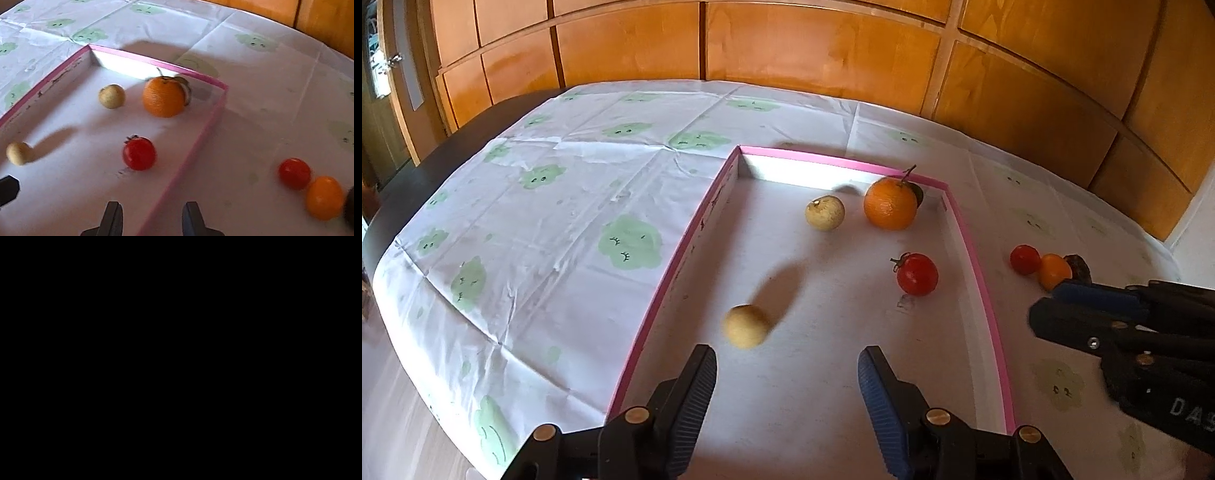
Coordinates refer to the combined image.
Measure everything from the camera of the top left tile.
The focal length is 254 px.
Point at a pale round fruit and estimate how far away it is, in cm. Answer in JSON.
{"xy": [112, 96], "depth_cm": 24.8}
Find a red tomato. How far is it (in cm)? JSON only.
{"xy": [139, 154], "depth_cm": 20.4}
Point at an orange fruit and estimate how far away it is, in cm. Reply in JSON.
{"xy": [324, 197], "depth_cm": 17.0}
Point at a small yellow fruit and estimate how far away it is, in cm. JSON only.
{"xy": [20, 153], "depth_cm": 22.4}
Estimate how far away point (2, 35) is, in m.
0.453
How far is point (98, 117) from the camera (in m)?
0.262
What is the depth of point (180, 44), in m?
0.339
